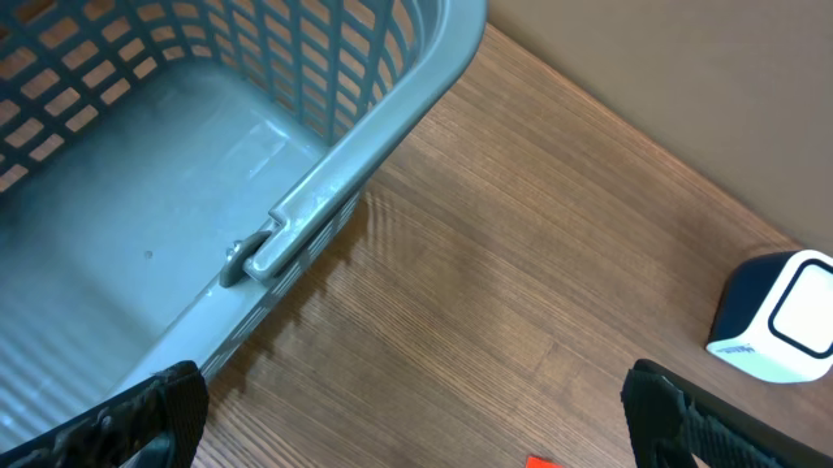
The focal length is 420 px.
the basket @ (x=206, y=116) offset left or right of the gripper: 20.4 cm to the left.
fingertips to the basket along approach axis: 34.2 cm.
